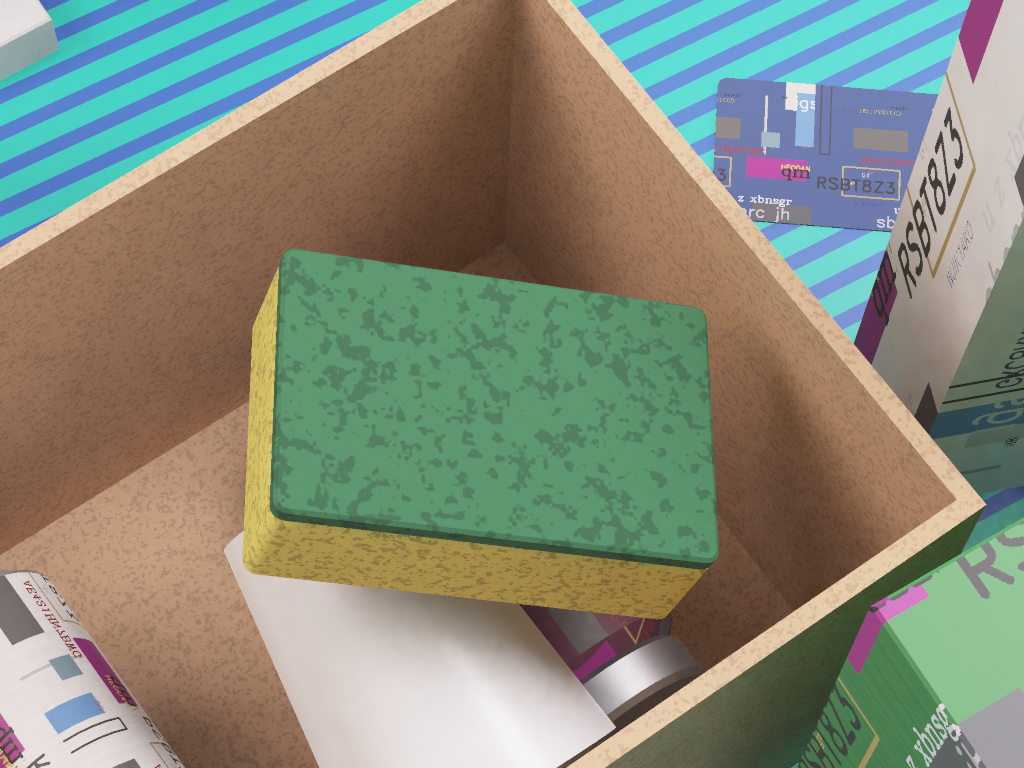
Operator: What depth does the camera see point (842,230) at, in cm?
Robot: 87.2 centimetres
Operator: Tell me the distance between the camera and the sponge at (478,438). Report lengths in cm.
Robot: 64.9 centimetres
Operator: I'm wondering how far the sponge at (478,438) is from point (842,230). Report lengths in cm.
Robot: 26.1 centimetres
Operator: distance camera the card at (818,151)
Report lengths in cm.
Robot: 88.3 centimetres
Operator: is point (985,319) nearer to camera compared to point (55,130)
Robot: yes
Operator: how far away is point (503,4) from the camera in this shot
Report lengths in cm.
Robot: 72.5 centimetres
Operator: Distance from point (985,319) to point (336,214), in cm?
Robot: 19.3 centimetres
